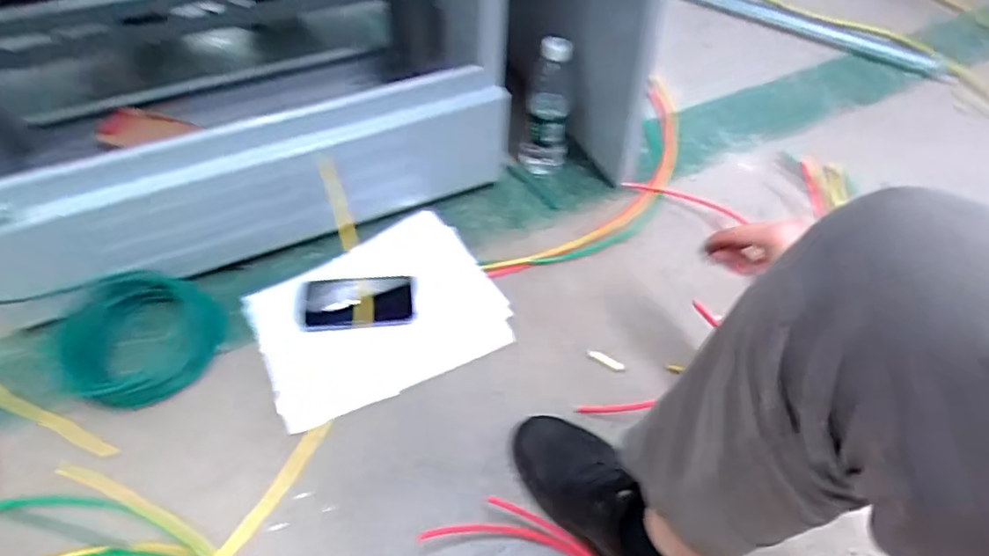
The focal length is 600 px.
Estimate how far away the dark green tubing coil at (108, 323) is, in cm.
75.3
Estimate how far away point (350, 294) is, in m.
0.813
